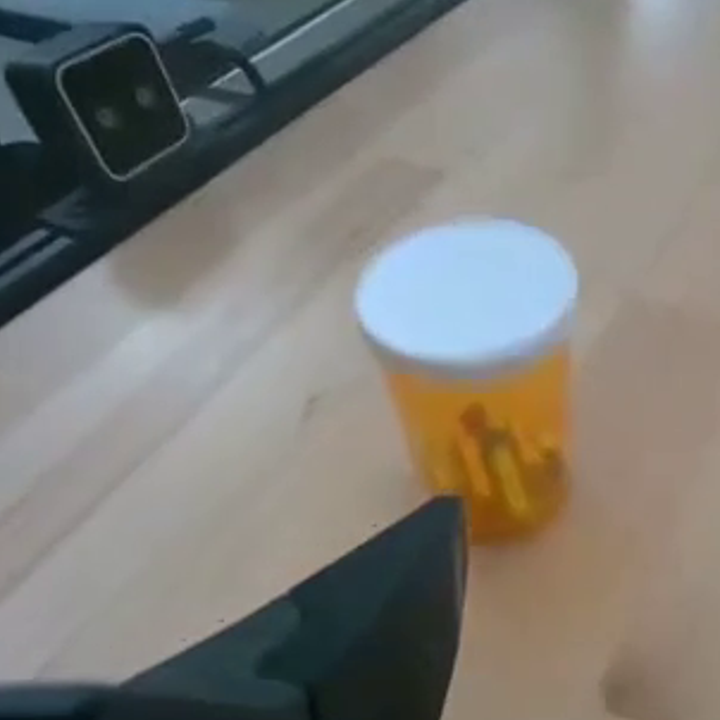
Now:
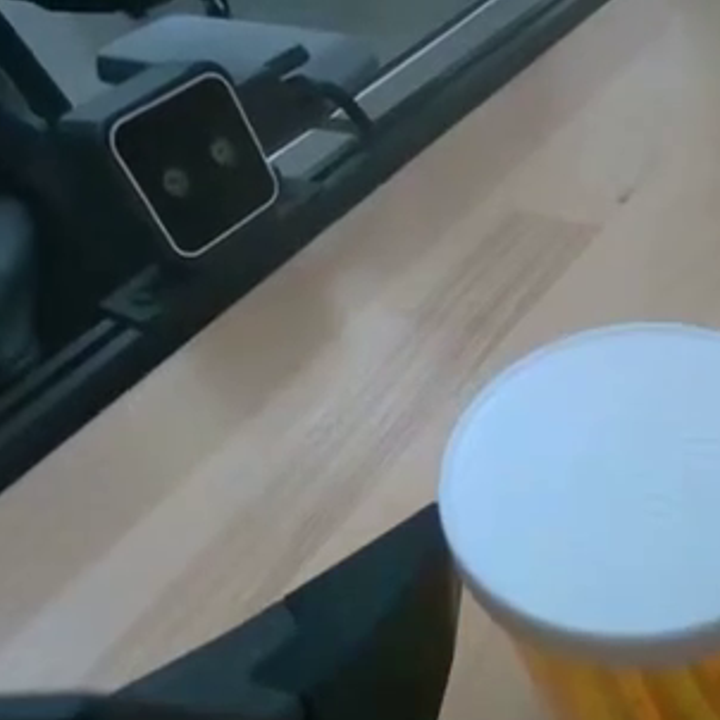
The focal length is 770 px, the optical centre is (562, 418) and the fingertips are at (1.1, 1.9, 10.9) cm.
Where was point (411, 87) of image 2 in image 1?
[300, 56]
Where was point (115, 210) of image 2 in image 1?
[56, 138]
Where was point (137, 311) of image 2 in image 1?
[70, 222]
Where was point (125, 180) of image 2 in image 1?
[67, 112]
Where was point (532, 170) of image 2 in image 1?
[401, 128]
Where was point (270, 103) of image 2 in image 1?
[182, 61]
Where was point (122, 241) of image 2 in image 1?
[46, 173]
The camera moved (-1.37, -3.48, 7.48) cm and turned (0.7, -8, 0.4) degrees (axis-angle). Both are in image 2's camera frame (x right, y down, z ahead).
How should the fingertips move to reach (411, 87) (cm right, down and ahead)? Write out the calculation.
Match in image 1: (300, 56)
Lens distortion: small
With the camera's turn undone = (300, 56) rotated by (-0.7, 8, -0.4) degrees = (414, 82)
Disparity in y = 82 - 87 = -5 px, too small to triangulate
Depth ≈ 29.9 cm
Right of the camera ≈ -5.9 cm
Down from the camera ≈ -13.0 cm
From the fingertips = (right, down, depth) - fingertips = (-5.9, -13.0, 29.9) - (1.1, 1.9, 10.9) = (-7.0, -14.9, 19.0) cm
Would closing now pinch that exact spot? no
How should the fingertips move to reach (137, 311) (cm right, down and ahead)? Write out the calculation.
Match in image 1: (70, 222)
Lens distortion: small
With the camera's turn undone = (70, 222) rotated by (-0.7, 8, -0.4) degrees = (210, 249)
Disparity in x = 210 - 137 = 73 px
Pixels from centre = 210 - 562 = -352 px
Depth = (focal length × move right - pixels from centre × move ahead) / disparity = (770 × (-1.37) - (-352) × 7.48) / 73 = (-1054.9 - (-2632.96)) / 73 = 1578.06 / 73 = 21.6 cm
Right of the camera = (x - centre x) × depth / focal length = (137 - 562) × 21.6 / 770 = -11.9 cm
Down from the camera = (y - centre y) × depth / focal length = (311 - 418) × 21.6 / 770 = -3.0 cm
From the fingertips = (right, down, depth) - fingertips = (-11.9, -3.0, 21.6) - (1.1, 1.9, 10.9) = (-13.0, -4.9, 10.7) cm
Would closing now pinch that exact spot? no
